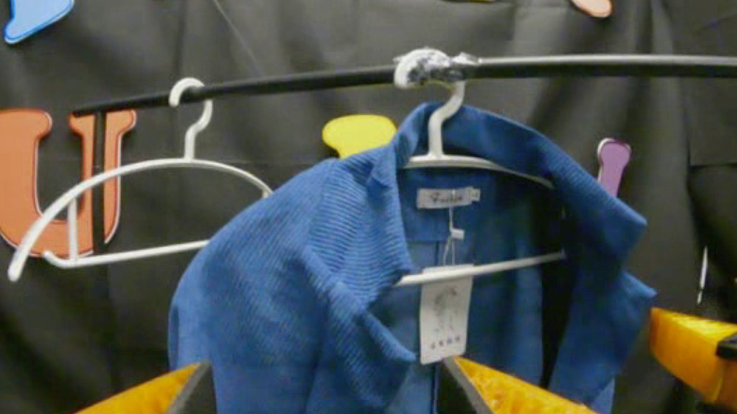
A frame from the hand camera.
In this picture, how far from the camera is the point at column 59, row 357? About 61.3 centimeters.
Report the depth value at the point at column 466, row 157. Looks like 31.3 centimeters.
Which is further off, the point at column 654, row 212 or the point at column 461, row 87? The point at column 654, row 212 is deeper.
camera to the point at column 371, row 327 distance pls I'd say 24.5 centimeters.
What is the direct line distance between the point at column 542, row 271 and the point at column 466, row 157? About 12.0 centimeters, straight-line.
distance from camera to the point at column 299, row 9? Maybe 68.7 centimeters.
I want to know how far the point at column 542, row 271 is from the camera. The point at column 542, row 271 sits about 33.2 centimeters away.
